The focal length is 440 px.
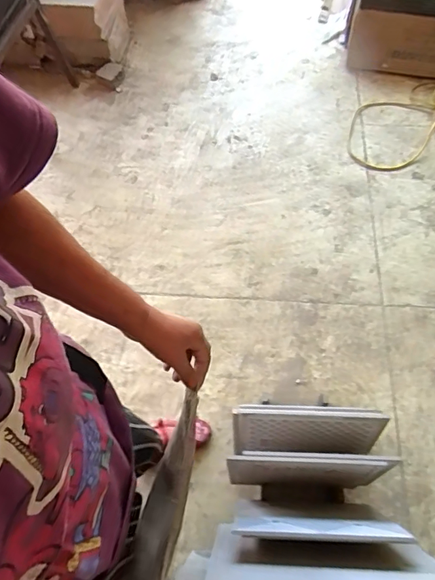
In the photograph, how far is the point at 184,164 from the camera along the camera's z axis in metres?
1.921

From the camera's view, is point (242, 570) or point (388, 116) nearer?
point (242, 570)

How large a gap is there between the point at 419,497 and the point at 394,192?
1070 millimetres

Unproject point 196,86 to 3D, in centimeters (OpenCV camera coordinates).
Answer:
(-10.4, -103.8, 221.6)

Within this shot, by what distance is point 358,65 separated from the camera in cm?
214.0

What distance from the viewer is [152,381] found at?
4.623 ft

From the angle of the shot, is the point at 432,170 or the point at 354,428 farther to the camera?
the point at 432,170

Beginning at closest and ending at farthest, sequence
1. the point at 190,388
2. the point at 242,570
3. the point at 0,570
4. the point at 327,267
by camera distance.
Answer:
the point at 0,570 → the point at 190,388 → the point at 242,570 → the point at 327,267

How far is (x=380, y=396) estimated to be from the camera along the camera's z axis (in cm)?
133.3

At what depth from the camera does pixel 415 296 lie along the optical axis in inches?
57.52

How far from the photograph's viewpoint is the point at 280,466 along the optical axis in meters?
0.894

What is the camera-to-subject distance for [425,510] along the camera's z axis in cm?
117.8

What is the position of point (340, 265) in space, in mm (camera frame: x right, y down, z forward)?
(443, -90, 1554)

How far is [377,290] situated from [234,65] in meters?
1.535

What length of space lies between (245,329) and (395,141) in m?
1.044

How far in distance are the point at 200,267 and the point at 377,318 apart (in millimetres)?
642

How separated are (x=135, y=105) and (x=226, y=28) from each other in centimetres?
83.0

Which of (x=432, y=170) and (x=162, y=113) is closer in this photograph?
(x=432, y=170)

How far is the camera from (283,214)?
168.2cm

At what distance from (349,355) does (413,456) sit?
0.332 m

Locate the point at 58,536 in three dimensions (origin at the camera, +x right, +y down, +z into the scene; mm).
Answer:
(-99, 154, 284)

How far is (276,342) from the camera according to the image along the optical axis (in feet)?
4.705

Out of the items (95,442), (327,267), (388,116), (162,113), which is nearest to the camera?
(95,442)
